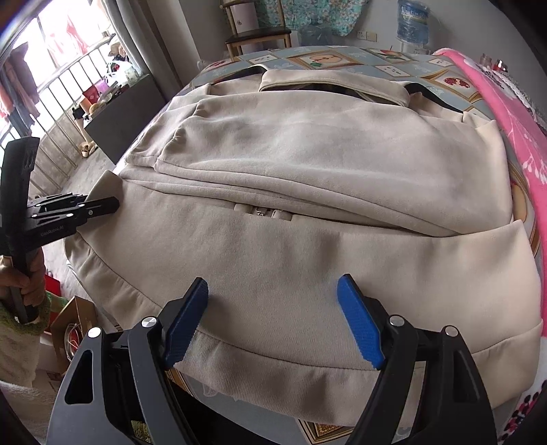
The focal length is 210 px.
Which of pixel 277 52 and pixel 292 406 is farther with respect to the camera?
pixel 277 52

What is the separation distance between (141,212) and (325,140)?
0.185 meters

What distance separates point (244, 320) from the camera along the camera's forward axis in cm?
11.5

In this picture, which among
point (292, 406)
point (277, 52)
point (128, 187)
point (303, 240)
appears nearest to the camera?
point (292, 406)

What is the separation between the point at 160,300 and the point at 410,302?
0.534ft

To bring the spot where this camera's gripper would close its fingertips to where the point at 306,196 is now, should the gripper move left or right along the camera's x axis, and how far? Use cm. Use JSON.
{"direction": "right", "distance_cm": 2.3}

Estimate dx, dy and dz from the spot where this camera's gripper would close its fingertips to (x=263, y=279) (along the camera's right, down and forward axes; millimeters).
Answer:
(-6, -4, -3)

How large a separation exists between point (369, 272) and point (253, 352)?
0.271 feet

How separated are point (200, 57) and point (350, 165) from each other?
66.92 inches

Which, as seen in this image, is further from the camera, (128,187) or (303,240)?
(128,187)

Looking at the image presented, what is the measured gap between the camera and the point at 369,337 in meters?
0.070

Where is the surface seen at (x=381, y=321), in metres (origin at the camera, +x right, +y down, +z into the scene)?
(0.046, 0.039, 0.072)

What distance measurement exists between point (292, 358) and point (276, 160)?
14.6cm

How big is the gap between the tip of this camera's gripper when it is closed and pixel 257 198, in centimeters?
6.3

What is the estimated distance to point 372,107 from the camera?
0.615 feet

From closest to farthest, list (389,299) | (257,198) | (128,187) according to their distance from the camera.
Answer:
1. (389,299)
2. (257,198)
3. (128,187)

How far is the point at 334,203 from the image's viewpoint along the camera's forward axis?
13.3 centimetres

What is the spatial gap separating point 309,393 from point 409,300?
3.16 inches

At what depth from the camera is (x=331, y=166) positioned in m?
0.159

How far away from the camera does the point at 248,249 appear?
0.137 m

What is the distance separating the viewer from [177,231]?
15.5cm

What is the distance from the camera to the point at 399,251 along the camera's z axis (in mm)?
116

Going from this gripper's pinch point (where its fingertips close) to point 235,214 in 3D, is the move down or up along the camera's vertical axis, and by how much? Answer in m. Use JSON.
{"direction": "up", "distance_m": 0.045}

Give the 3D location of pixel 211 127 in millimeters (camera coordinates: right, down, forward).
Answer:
(-67, -110, 209)

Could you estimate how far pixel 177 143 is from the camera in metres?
0.208

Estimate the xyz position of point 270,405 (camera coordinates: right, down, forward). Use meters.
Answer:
(0.000, 0.097, 0.084)
